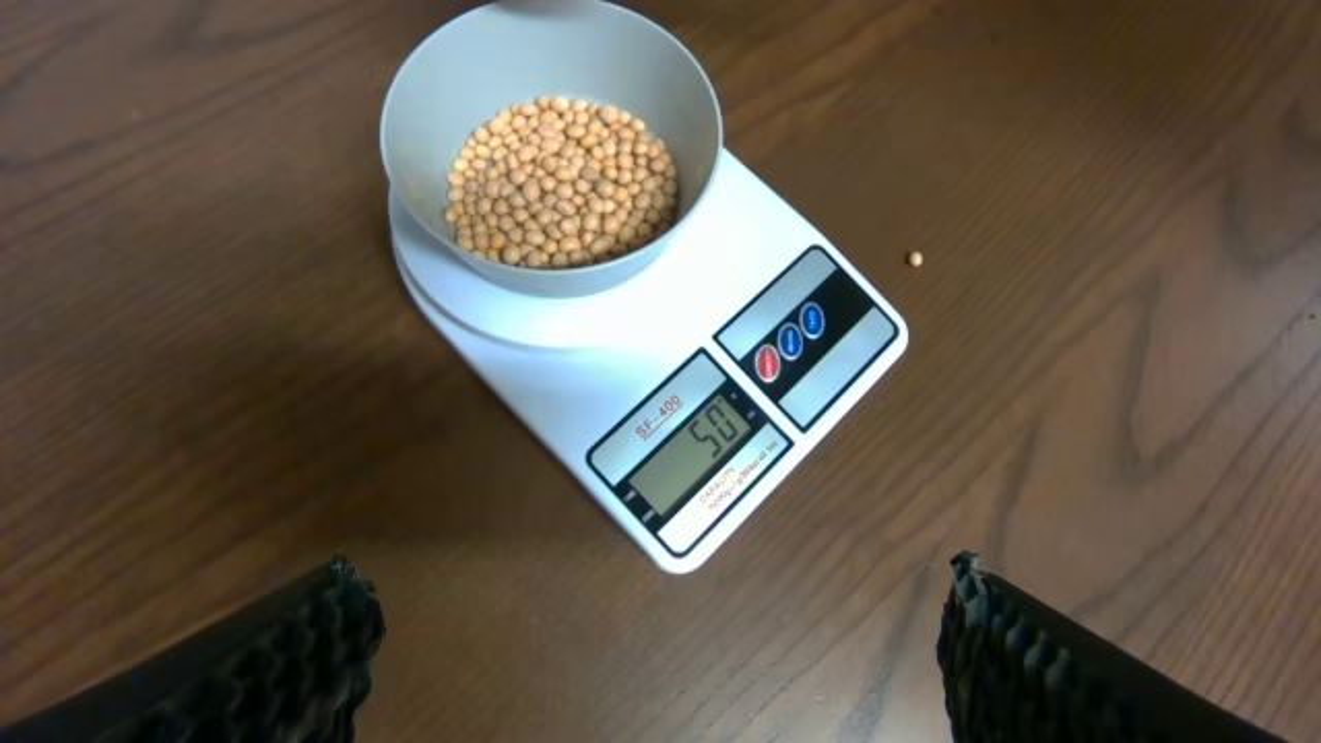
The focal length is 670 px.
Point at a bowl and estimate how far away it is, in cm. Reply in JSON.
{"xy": [525, 50], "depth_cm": 27.2}
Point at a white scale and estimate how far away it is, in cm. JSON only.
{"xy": [682, 378], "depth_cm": 27.6}
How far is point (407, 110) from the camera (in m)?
0.240
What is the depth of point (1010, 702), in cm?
8.2
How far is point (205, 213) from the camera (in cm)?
30.7
